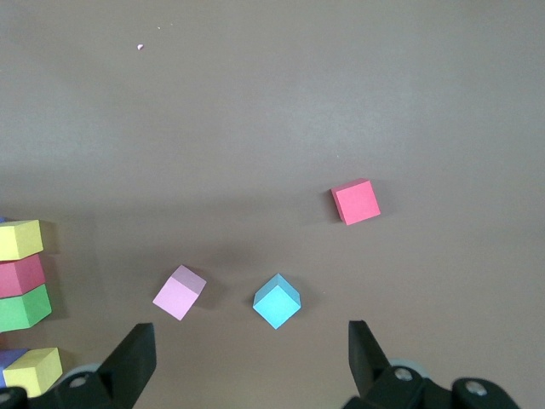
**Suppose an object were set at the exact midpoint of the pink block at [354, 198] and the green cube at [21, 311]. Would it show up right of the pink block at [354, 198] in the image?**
No

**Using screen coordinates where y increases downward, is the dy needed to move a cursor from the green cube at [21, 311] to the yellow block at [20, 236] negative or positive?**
Negative

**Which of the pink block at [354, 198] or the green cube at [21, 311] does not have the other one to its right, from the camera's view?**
The pink block

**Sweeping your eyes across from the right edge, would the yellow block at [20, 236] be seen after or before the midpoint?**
After

